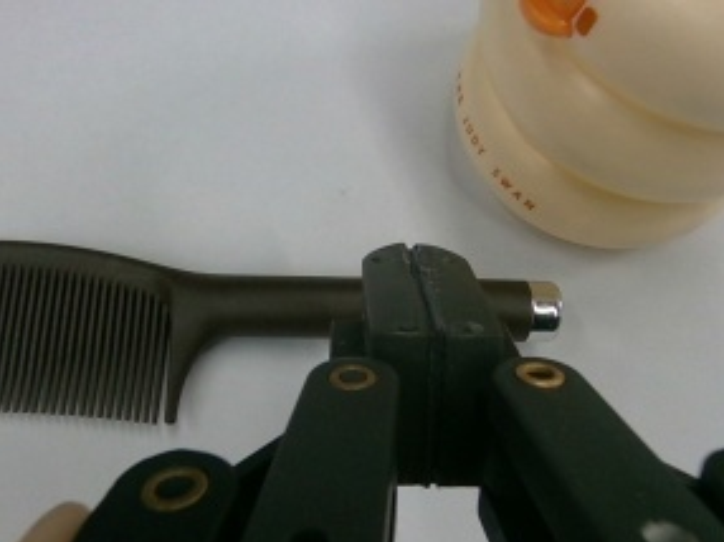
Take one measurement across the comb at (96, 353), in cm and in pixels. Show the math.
Actual size: about 4.7 cm
Edges: (95, 415), (99, 253)
Size in pixels = sqrt((99 - 95)^2 + (415 - 253)^2) = 162 px
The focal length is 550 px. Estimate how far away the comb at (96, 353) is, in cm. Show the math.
Distance = focal length * actual size / size in pixels = 550 * 4.7 / 162 = 16.0 cm
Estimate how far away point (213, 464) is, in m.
0.063
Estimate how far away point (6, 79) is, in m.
0.185
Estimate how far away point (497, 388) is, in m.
0.075
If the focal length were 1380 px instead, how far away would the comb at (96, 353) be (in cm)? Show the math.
Distance = focal length * actual size / size in pixels = 1380 * 4.7 / 162 = 40.0 cm
